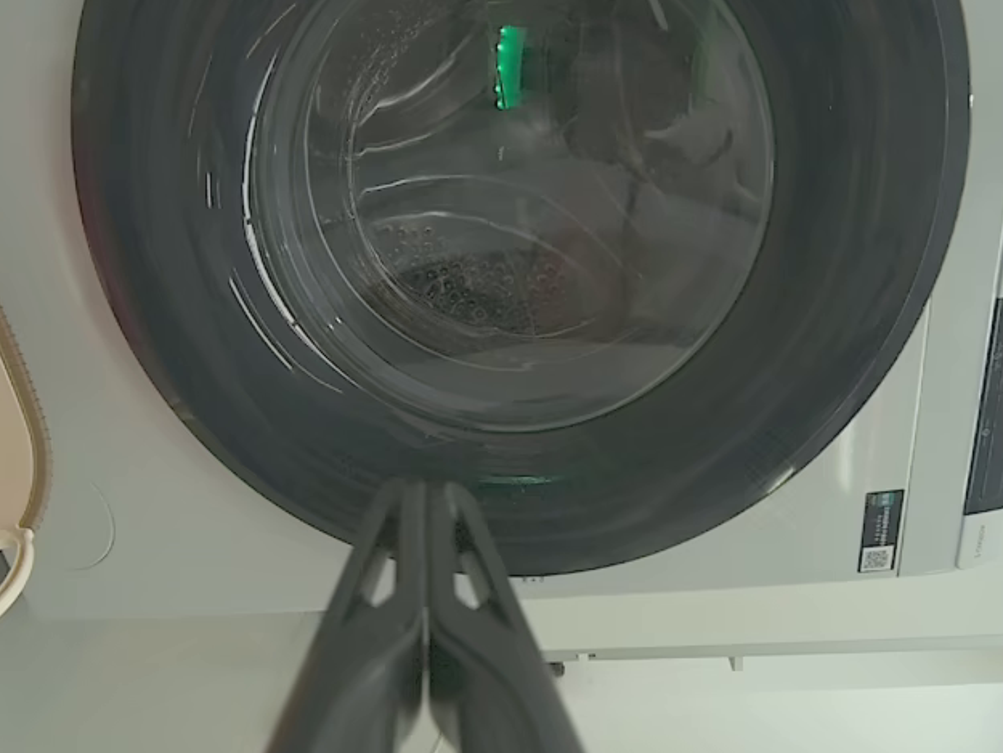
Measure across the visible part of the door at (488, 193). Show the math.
True size ≈ 45.0 cm
Edge pixels: (77, 193), (957, 193)
Size in pixels = 957 - 77 = 880 px
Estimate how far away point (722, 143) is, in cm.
44.2
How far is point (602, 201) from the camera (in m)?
0.479
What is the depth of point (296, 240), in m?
0.483
